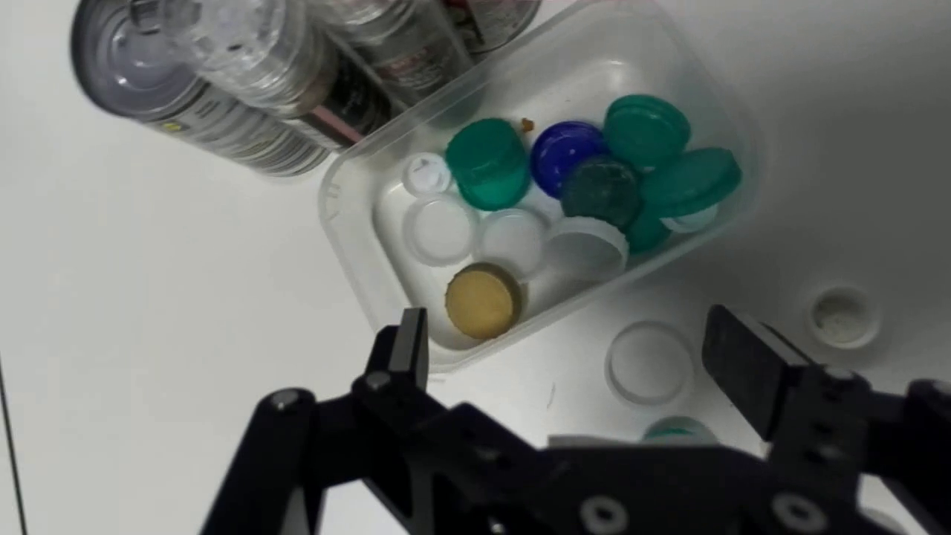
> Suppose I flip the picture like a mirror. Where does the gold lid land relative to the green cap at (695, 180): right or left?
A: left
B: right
B
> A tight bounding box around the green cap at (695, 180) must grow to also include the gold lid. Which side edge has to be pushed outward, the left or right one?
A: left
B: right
A
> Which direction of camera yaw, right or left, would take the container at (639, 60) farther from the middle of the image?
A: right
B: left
B
